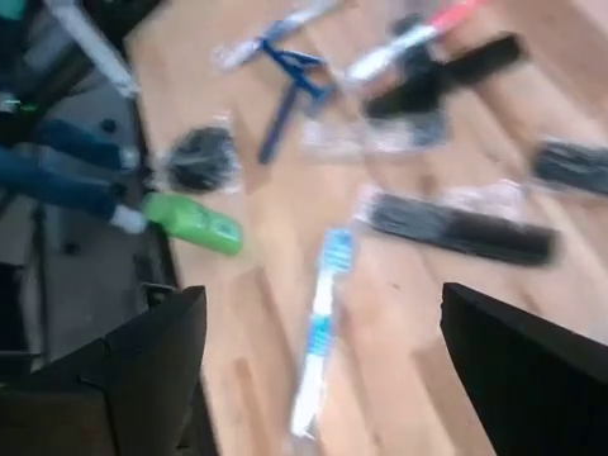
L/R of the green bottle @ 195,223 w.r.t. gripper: left
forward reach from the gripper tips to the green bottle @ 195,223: 22.1 cm
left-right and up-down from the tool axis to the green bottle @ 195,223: left by 8.9 cm, down by 5.9 cm
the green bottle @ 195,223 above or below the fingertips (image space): above
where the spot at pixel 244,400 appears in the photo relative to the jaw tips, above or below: below
